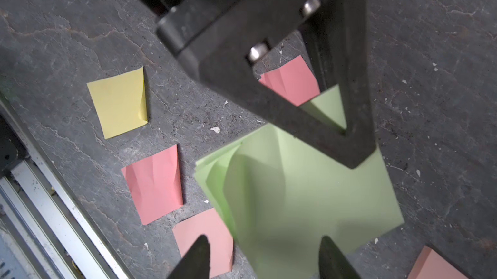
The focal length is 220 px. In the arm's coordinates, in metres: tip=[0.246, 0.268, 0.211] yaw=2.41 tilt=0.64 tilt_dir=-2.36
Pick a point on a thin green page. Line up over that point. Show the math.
Thin green page: at (285, 197)
Where the gripper would land: (267, 242)
Error right in the image ≈ 0.007 m
Error up in the image ≈ 0.019 m
Image right, in the arm's axes = (cos(yaw), sin(yaw)) = (cos(2.41), sin(2.41)) = (-0.744, 0.668)
Image up, in the arm's axes = (-sin(yaw), cos(yaw)) = (-0.668, -0.744)
Move = error right × image right + error up × image up = 0.007 × (-0.744, 0.668) + 0.019 × (-0.668, -0.744) = (-0.018, -0.009) m
New position = tip + move = (0.246, 0.268) + (-0.018, -0.009) = (0.228, 0.259) m
Distance to move = √((-0.018)² + (-0.009)²) = 0.02012 m
Lined up to begin with (within 0.02 m)? 0.02012 ≥ 0.02, so no
